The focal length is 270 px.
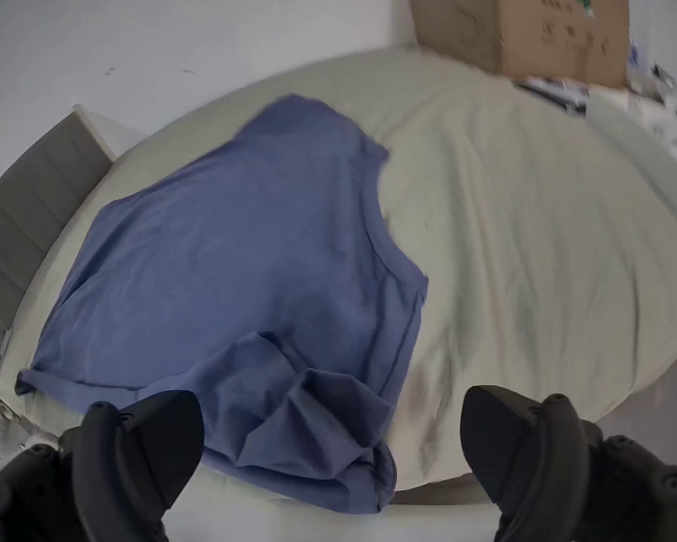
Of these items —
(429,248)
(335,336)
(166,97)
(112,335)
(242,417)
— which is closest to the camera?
(242,417)

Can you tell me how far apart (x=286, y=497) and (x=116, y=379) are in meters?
0.22

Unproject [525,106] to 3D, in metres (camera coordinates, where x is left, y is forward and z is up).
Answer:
(-0.332, 0.343, 0.287)

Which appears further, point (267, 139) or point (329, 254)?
point (267, 139)

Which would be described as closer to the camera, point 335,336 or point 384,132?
point 335,336

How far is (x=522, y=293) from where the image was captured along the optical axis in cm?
17.6

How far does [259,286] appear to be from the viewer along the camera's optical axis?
0.24m

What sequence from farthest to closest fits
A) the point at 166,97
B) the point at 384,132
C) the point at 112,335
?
the point at 166,97 > the point at 384,132 > the point at 112,335

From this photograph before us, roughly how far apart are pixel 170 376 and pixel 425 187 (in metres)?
0.31

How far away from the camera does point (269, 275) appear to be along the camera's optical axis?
9.42 inches

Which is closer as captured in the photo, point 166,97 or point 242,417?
point 242,417

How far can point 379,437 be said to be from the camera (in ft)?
0.45

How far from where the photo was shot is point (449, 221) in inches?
9.13

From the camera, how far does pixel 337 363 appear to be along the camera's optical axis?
182 millimetres

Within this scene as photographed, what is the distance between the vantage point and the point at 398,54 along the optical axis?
26.81 inches

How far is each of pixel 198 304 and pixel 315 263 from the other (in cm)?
12.3

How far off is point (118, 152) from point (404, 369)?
5.044 ft

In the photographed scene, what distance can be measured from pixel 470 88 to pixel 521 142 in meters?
0.22

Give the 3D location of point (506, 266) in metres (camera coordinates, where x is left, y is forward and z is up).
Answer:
(-0.137, 0.193, 0.004)

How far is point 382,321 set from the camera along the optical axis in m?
0.19

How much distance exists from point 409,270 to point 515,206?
0.13 m

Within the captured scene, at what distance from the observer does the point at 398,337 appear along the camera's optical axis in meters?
0.18

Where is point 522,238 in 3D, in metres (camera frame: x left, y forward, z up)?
(-0.164, 0.203, 0.029)
